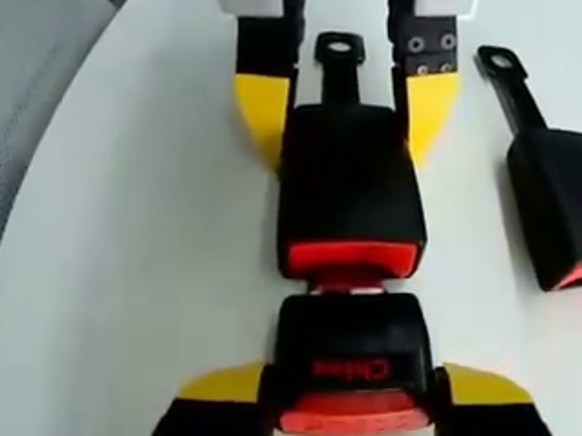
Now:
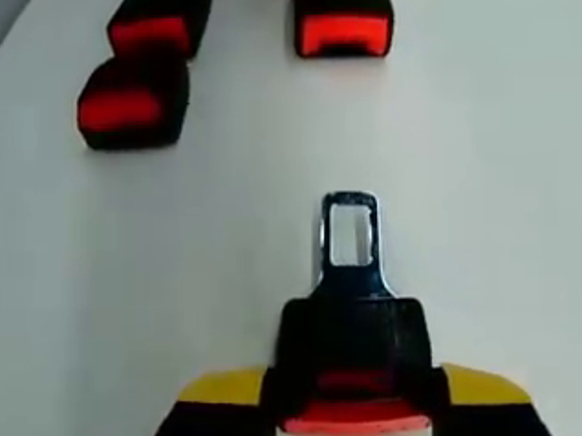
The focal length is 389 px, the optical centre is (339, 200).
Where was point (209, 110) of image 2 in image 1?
hidden
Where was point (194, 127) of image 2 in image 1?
hidden
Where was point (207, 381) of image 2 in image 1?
on the gripper
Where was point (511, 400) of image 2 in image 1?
on the gripper
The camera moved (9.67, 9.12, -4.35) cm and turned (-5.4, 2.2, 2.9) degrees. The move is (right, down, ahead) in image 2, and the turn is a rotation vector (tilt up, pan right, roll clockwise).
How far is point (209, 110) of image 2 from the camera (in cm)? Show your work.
Match in image 1: hidden, so can't triangulate
Depth by eye ≈ 17.7 cm
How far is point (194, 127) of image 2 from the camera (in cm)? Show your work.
Match in image 1: hidden, so can't triangulate
Depth by eye ≈ 17.3 cm
